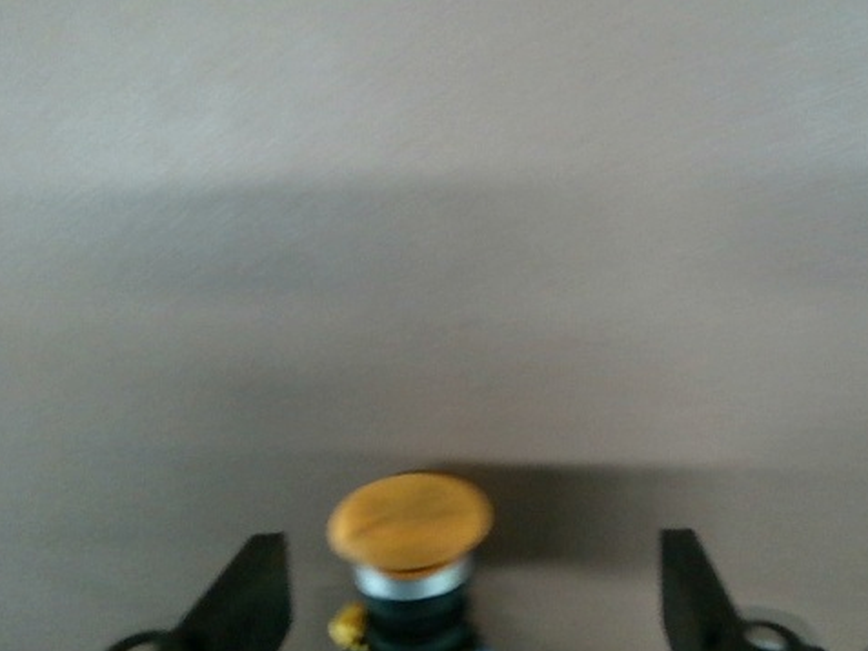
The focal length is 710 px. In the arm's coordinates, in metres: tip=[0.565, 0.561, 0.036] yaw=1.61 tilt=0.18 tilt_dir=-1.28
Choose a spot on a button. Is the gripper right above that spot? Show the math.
Button: pixel (408, 580)
Spot straight below the gripper: (491, 510)
Error right in the image ~ -0.016 m
Error up in the image ~ -0.011 m
Image right, in the arm's axes = (cos(yaw), sin(yaw)) = (cos(1.61), sin(1.61)) = (-0.039, 0.999)
Image up, in the arm's axes = (-sin(yaw), cos(yaw)) = (-0.999, -0.039)
Move = error right * image right + error up * image up = -0.016 * (-0.039, 0.999) + (-0.011) * (-0.999, -0.039) = (0.012, -0.016) m
New position = tip + move = (0.565, 0.561) + (0.012, -0.016) = (0.577, 0.545) m
Distance to move = sqrt(0.012**2 + (-0.016)**2) = 0.02000 m
Lined up (within 0.02 m)? 0.02000 >= 0.02, so no
